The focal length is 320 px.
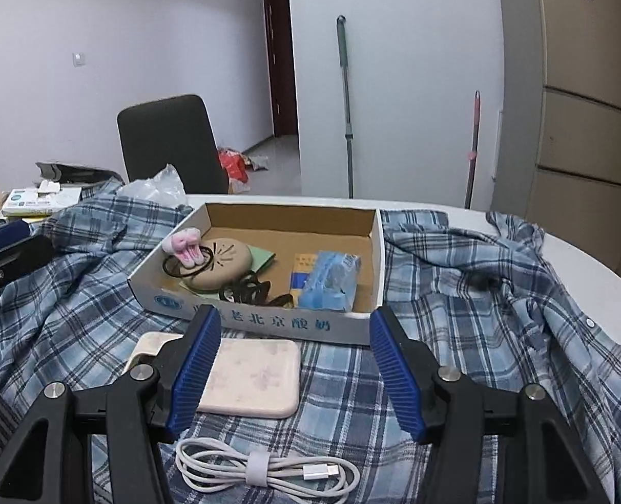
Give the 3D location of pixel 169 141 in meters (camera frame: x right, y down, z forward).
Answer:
(-0.517, -0.402, 1.022)

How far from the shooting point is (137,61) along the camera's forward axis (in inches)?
65.34

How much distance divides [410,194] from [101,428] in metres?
1.494

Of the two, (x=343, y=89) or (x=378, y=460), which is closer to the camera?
(x=378, y=460)

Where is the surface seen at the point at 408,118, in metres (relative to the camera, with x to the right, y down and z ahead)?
(0.436, -0.572, 1.241)

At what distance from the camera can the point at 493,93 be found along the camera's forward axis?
1062 millimetres

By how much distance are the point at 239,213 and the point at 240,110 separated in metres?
3.227

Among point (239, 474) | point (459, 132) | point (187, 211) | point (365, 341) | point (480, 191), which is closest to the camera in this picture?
point (239, 474)

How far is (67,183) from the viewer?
52.1 cm

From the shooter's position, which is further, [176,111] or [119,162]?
[119,162]

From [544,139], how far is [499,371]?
0.856 metres

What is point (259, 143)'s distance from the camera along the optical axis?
3.851m

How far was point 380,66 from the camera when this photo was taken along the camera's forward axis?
1154 millimetres

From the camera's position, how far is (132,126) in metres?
0.944

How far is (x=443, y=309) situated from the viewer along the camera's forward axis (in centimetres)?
27.4

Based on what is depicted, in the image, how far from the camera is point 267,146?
3825 mm

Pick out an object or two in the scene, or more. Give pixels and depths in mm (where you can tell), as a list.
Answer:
- coiled white cable [267,472]
- cream phone case [251,377]: 222 mm
- blue plaid shirt [472,267]: 300 mm
- tan round cushion [221,267]: 320 mm
- blue tissue pack [329,280]: 260 mm
- cardboard box [262,324]: 263 mm

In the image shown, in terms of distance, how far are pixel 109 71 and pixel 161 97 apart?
0.547 meters
